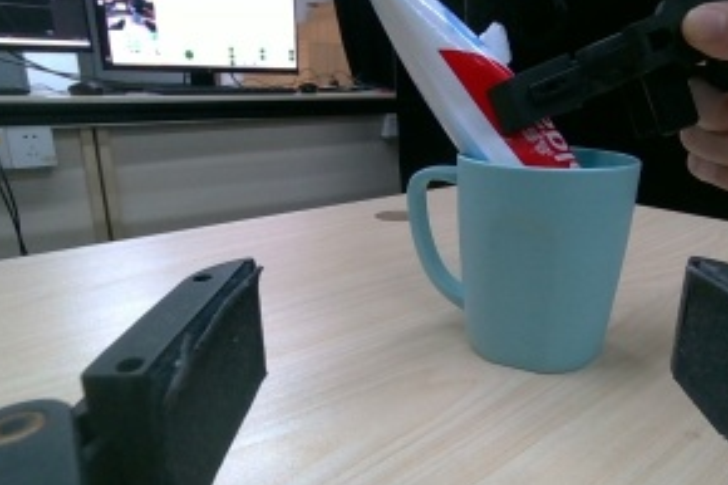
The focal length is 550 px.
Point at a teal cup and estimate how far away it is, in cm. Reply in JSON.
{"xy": [546, 217], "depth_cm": 23.7}
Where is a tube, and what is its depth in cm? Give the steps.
Pixel: (453, 66)
Edges: (422, 92), (483, 43)
Span in the image = sqrt((483 - 422)**2 + (92 - 43)**2) = 78 px
Real span ~ 3.6 cm
Depth = focal length * real span / span in the image = 550 * 3.6 / 78 = 25.4 cm
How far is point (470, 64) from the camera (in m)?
0.253
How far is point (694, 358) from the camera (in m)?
0.093
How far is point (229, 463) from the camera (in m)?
0.202
